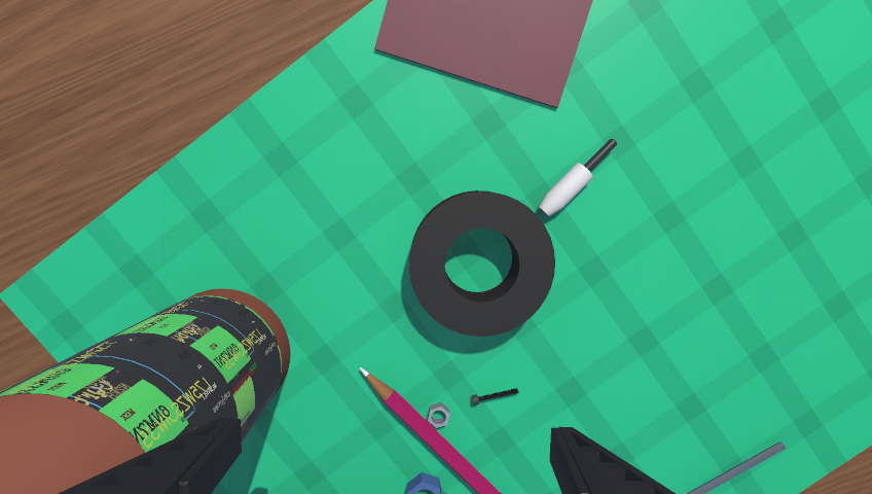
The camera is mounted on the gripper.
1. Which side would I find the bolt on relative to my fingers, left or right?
Right.
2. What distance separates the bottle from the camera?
Approx. 13.5 centimetres.
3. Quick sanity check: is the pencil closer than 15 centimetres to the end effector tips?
Yep.
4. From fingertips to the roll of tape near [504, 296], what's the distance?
Approx. 10.2 centimetres.
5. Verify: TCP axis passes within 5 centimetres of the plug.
Nope.
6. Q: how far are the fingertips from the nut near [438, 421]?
Approx. 12.1 centimetres.
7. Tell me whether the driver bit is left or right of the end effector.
Right.
